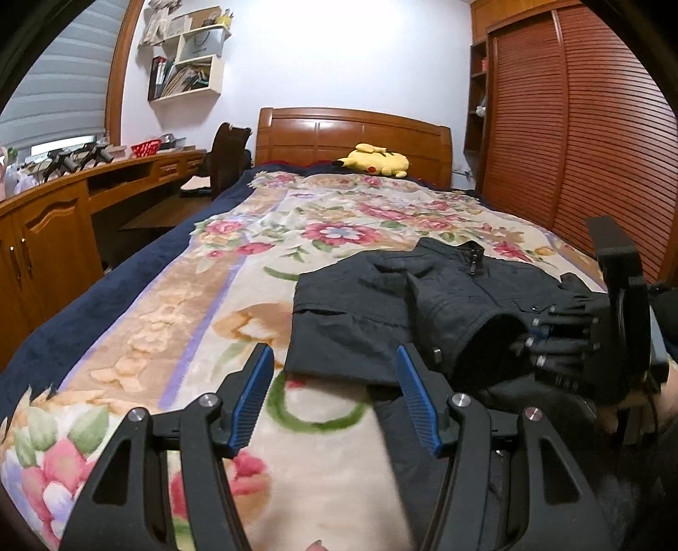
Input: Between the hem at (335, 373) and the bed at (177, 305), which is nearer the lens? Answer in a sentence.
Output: The closer one is the hem.
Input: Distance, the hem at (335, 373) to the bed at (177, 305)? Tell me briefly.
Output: approx 0.26 m
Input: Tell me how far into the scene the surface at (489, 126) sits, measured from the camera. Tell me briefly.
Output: 1.30 m.
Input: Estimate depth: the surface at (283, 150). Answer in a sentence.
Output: It's about 1.61 m away.
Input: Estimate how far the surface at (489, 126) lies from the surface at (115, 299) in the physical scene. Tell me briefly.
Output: ~2.01 m
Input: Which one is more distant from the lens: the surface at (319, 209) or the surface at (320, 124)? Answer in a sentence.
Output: I think the surface at (320, 124).
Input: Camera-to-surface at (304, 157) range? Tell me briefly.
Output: Maybe 1.63 m.
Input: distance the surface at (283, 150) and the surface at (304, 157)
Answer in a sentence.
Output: That's roughly 0.15 m.
